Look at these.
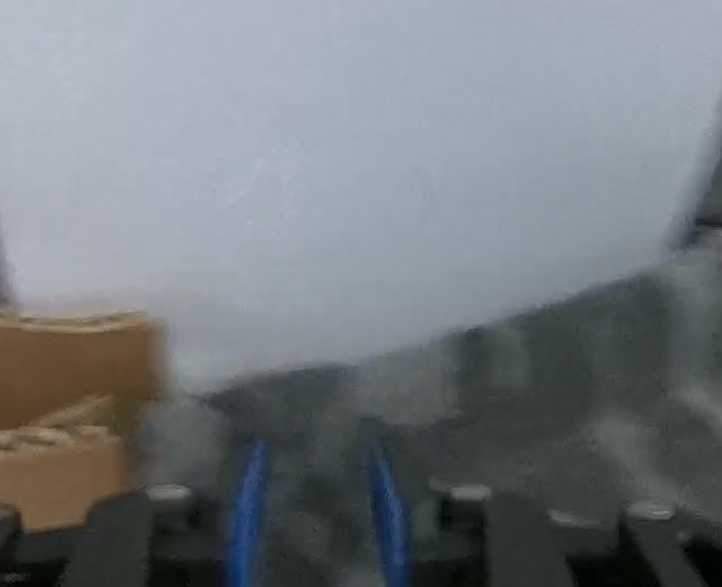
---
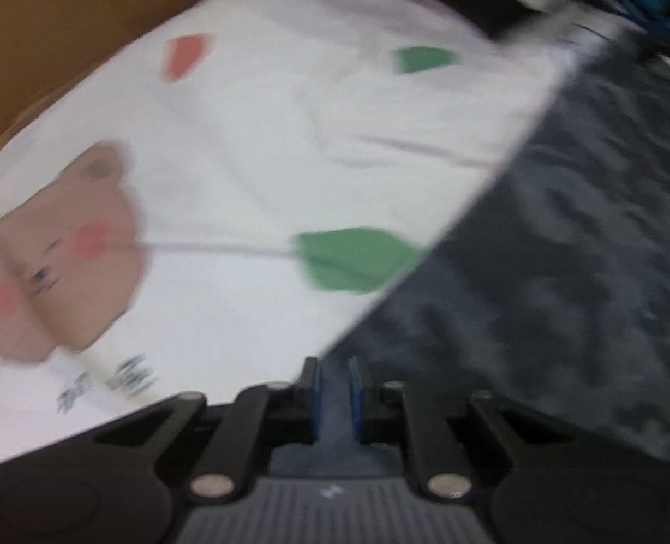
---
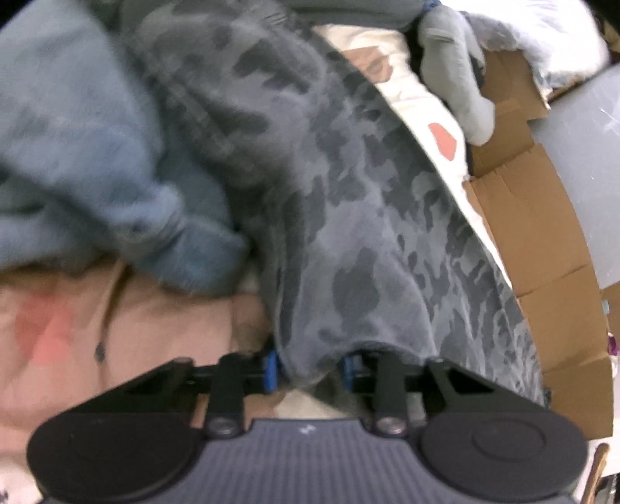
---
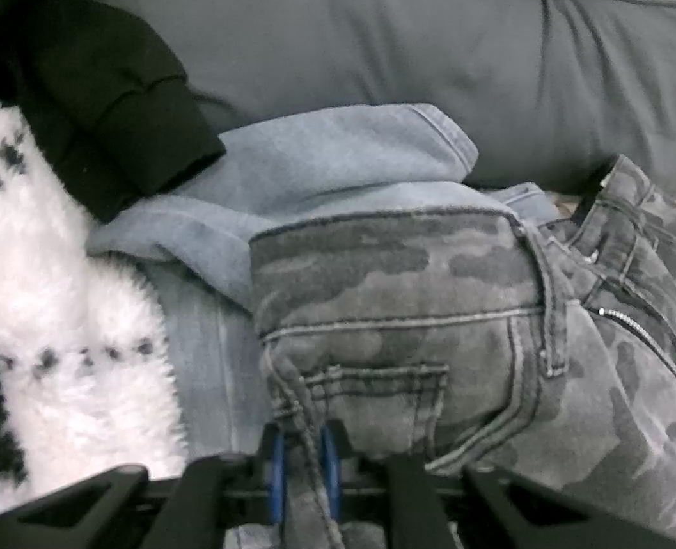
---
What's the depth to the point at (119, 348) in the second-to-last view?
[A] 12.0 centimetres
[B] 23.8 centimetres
[A]
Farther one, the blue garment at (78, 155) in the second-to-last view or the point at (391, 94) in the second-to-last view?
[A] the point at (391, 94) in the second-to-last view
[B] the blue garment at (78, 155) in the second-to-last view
[A]
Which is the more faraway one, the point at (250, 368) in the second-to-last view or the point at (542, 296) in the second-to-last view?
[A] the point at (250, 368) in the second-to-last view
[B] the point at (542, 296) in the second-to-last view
[B]
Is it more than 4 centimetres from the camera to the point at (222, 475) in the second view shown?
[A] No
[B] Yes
[B]
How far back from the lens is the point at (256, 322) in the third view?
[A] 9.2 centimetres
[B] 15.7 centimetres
[B]
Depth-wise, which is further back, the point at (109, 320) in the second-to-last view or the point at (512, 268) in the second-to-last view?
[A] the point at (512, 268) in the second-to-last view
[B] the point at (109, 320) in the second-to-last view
[A]
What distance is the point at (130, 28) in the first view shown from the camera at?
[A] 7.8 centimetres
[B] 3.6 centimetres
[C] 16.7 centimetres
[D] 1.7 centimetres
[C]
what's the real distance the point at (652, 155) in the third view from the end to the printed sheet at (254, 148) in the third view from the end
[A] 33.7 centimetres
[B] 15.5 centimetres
[A]
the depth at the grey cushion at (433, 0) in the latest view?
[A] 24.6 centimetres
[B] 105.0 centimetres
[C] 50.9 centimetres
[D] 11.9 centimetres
[A]
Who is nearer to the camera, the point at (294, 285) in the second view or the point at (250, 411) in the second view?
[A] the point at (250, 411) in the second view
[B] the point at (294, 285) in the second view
[A]
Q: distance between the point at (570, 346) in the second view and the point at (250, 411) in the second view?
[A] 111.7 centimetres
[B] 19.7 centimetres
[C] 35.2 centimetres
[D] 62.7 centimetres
[B]
